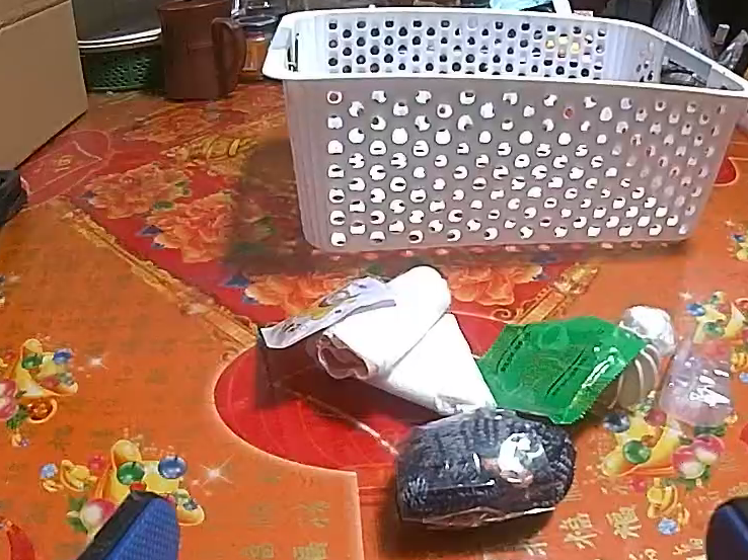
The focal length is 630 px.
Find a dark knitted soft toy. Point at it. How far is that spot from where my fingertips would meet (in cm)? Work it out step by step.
Where the fingertips would meet: pixel (440, 481), depth ≈ 13.1 cm
Dark knitted soft toy: pixel (485, 464), depth ≈ 21.9 cm
Ahead = object depth − fingertip depth = 21.9 − 13.1 = 8.8 cm
Right of the fingertips ≈ 1.6 cm
Down from the fingertips ≈ 1.7 cm
Straight-line distance = √(ahead² + right² + down²) = √(8.8² + 1.6² + 1.7²) = 9.1 cm
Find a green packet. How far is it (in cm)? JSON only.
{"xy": [556, 366], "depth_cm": 27.9}
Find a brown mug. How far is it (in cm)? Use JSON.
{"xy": [197, 47], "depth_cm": 59.3}
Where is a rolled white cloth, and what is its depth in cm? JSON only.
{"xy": [404, 345], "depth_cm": 28.3}
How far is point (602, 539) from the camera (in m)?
0.241
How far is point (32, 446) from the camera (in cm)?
25.3
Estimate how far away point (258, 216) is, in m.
0.429
